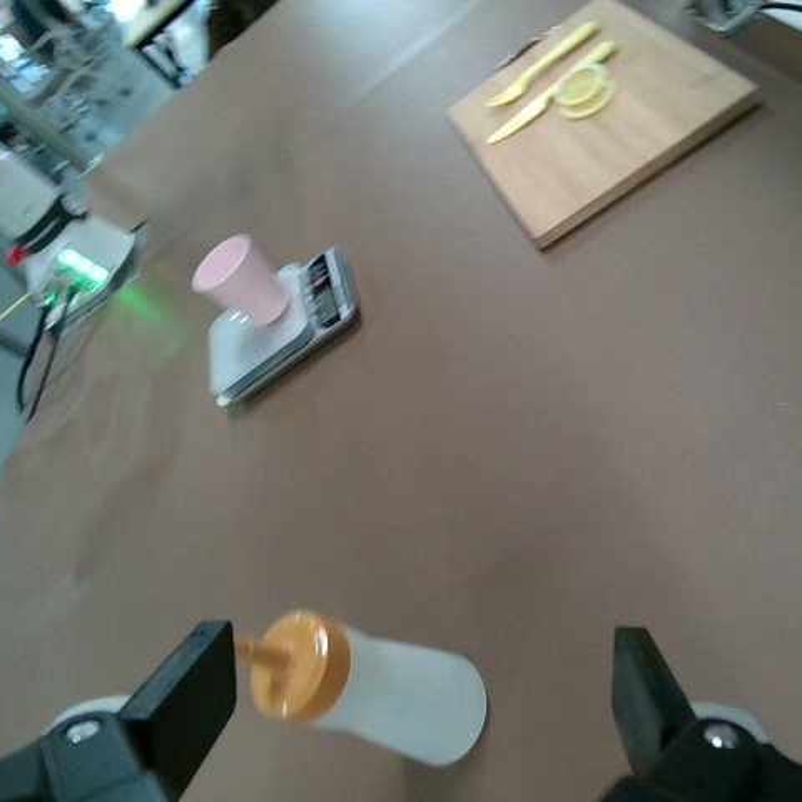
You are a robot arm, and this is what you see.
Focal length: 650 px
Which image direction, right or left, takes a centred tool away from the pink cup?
right
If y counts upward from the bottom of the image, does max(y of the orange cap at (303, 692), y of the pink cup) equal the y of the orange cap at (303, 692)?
no
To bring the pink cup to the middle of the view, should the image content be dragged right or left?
right
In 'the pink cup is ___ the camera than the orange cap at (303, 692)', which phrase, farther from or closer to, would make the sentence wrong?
closer to
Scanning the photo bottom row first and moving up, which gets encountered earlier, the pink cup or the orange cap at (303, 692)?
the orange cap
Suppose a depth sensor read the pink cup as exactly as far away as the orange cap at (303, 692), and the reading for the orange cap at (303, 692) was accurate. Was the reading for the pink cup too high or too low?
too low
